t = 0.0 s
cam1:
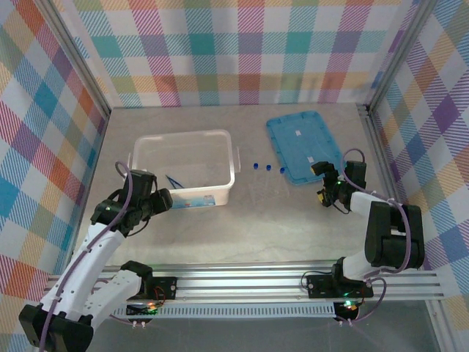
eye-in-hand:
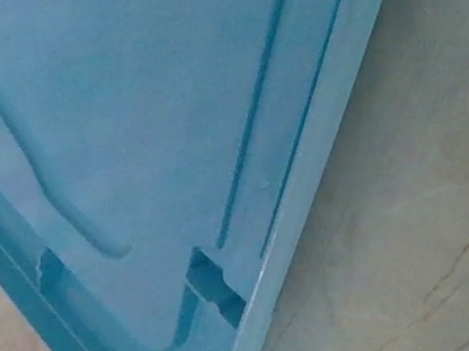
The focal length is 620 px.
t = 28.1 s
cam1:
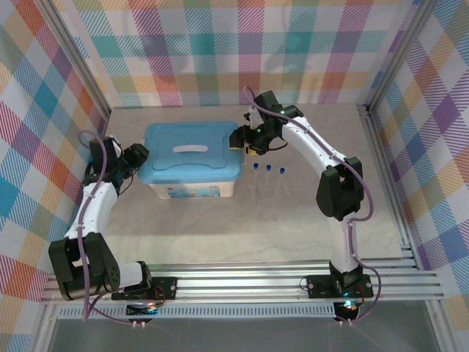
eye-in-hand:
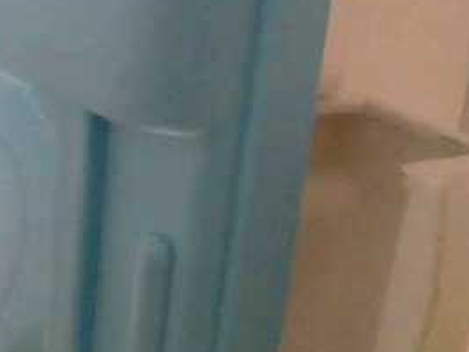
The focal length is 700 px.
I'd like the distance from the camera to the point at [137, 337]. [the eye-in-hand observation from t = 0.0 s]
17.7 cm
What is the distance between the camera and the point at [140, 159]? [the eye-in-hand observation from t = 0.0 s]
14.8 cm
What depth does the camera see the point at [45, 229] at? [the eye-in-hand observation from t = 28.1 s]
7.6 cm
